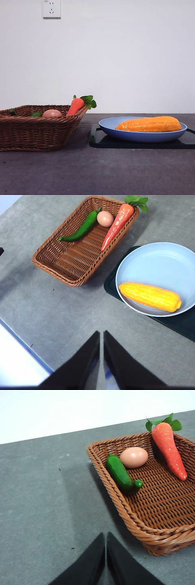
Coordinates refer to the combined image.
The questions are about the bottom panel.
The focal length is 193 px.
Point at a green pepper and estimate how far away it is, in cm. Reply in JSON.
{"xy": [122, 473], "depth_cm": 35.0}
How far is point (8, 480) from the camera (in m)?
0.450
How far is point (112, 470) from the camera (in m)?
0.367
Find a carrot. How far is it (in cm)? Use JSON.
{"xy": [170, 447], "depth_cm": 37.8}
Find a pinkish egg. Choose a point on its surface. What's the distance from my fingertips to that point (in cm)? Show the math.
Where the fingertips would meet: at (107, 537), depth ≈ 12.3 cm
Pinkish egg: at (133, 457), depth ≈ 39.0 cm
Forward = object depth − fingertip depth = 39.0 − 12.3 = 26.7 cm
Right of the fingertips ≈ 5.5 cm
Down from the fingertips ≈ -9.7 cm
Straight-line distance = √(forward² + right² + down²) = √(26.7² + 5.5² + (-9.7)²) = 28.9 cm
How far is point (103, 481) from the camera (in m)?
0.287
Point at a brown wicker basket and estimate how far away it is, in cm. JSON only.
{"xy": [179, 516], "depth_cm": 28.4}
